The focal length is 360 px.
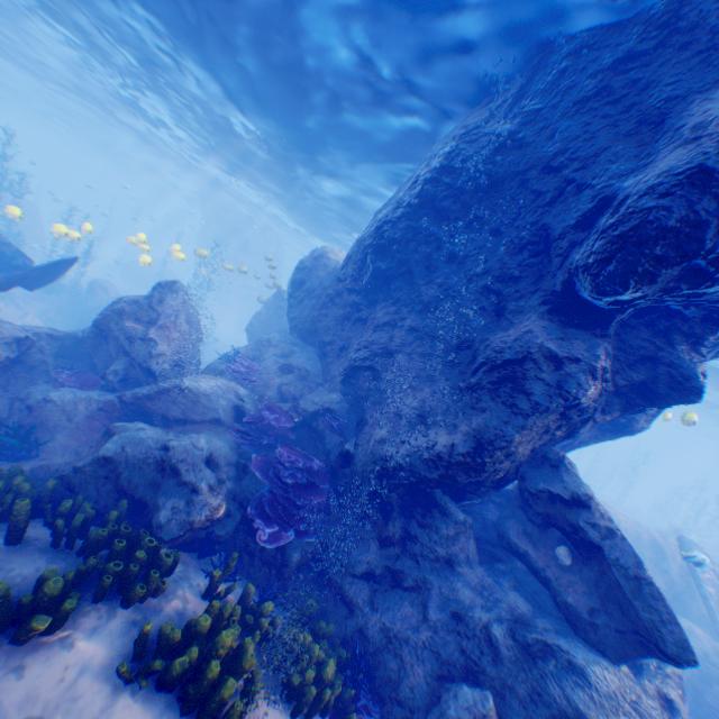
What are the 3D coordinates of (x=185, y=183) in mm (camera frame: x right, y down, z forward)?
(-19328, -19578, 40031)

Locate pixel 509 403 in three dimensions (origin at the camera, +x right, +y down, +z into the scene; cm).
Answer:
(262, 78, 629)

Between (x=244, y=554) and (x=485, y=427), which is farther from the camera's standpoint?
(x=244, y=554)

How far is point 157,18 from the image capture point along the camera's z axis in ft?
39.5

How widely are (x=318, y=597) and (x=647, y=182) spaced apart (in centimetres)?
867

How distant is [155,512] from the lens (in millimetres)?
6133

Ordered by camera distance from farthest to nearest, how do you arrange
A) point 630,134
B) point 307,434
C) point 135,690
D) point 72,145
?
point 72,145 → point 307,434 → point 630,134 → point 135,690

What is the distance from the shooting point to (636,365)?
261 inches

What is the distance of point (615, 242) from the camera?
4906 mm

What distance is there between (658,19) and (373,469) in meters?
8.75

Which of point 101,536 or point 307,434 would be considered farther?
point 307,434

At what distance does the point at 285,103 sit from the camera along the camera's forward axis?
13703 mm

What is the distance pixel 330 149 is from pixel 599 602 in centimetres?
1729

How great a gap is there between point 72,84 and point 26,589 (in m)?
31.7

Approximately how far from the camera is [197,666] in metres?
4.14

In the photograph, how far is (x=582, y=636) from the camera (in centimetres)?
574

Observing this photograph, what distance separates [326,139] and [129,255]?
253ft

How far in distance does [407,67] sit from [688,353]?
30.1ft

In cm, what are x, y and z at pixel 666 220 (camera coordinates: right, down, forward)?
(380, -171, 444)

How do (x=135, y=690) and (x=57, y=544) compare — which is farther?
(x=57, y=544)

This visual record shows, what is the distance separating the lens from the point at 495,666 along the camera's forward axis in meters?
5.60

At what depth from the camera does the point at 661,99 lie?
5617mm

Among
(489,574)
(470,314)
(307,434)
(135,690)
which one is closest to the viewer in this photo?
(135,690)
